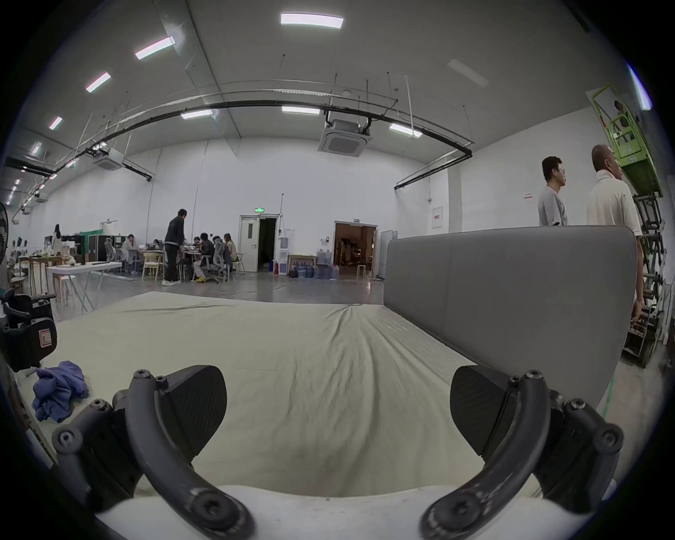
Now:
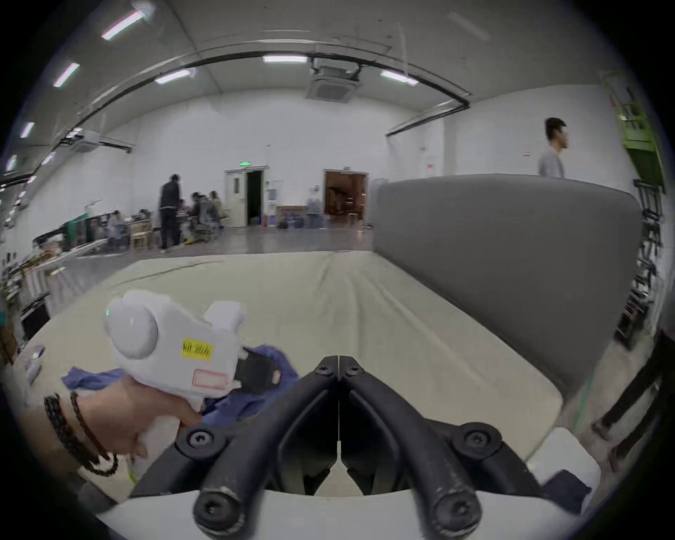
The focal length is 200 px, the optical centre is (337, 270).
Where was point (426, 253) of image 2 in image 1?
[436, 307]
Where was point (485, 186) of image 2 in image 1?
[491, 240]
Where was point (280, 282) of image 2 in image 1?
[293, 332]
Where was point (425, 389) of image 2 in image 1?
[438, 435]
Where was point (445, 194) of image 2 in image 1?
[454, 249]
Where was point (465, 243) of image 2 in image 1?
[474, 296]
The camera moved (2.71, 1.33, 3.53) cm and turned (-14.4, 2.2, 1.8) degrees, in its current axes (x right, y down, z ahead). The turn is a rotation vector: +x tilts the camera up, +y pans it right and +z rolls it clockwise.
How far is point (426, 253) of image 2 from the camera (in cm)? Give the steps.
Match in image 1: (436, 307)
Lens distortion: too large to triangulate
Depth: about 85.7 cm
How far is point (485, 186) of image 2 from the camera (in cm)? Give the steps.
Match in image 1: (491, 240)
Lens distortion: too large to triangulate
Depth: about 50.6 cm
